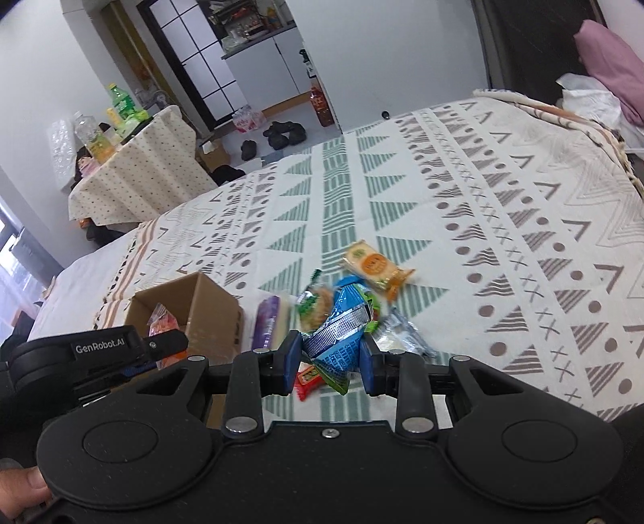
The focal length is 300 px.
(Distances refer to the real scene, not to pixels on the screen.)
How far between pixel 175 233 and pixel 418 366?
0.758m

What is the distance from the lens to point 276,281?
1.414 feet

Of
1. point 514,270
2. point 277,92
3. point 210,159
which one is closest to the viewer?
point 514,270

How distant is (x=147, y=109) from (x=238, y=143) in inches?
45.26

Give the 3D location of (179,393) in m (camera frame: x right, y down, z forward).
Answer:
(-0.039, 0.033, 0.065)

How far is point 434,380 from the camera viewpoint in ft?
0.282

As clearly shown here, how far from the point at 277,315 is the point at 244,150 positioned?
1.961 meters

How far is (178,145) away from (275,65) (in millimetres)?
1866

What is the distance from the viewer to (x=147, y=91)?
239.5cm

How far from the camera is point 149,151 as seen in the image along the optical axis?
819 millimetres

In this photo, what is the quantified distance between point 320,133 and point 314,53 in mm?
619

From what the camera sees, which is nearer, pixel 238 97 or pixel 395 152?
pixel 395 152

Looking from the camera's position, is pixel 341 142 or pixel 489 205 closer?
pixel 489 205

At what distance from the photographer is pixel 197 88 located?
2.698 metres

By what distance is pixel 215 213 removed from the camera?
0.684 m

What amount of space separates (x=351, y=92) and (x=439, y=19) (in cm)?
65.2

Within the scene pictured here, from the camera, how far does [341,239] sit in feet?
1.435

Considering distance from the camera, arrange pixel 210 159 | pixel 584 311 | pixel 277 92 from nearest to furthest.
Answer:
pixel 584 311
pixel 210 159
pixel 277 92

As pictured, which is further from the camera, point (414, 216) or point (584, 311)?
point (414, 216)

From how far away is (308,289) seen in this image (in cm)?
34.8

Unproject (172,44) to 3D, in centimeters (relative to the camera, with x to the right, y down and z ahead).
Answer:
(-170.7, -237.7, 224.2)

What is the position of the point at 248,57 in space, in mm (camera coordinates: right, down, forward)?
(-725, -1837, 2133)

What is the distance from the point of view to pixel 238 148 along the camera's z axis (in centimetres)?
224.7
